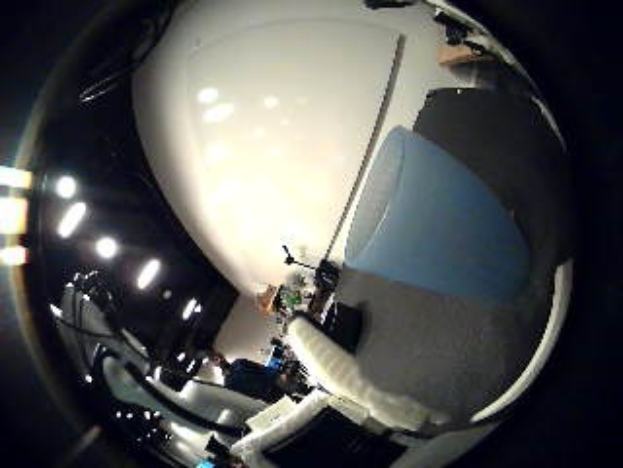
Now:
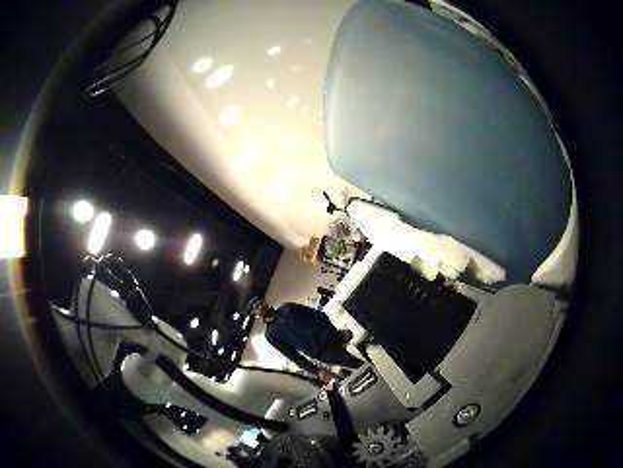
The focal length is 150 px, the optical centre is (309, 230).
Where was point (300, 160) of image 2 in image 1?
[268, 214]
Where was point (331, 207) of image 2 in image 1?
[290, 260]
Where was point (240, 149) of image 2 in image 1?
[217, 191]
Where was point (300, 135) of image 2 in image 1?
[271, 194]
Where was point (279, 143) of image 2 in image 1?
[252, 196]
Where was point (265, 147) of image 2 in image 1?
[240, 196]
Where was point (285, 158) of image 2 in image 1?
[255, 210]
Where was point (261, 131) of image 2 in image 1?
[240, 182]
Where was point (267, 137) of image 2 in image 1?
[243, 189]
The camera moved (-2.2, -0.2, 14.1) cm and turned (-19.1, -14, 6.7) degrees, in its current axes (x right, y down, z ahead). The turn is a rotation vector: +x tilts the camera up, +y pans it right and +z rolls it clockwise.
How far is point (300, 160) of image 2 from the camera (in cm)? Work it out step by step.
Match in image 1: (268, 214)
Lens distortion: small
Corrected for the turn = (268, 214) rotated by (19.1, 14, -6.7) degrees = (299, 164)
Parallax in y = 164 - 160 = 4 px, too small to triangulate
Depth by eye ≈ 109.0 cm
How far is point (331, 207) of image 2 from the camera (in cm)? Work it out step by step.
Match in image 1: (290, 260)
Lens distortion: small
Corrected for the turn = (290, 260) rotated by (19.1, 14, -6.7) degrees = (328, 209)
Parallax in x = 328 - 331 = -3 px, too small to triangulate
Depth by eye ≈ 137.6 cm
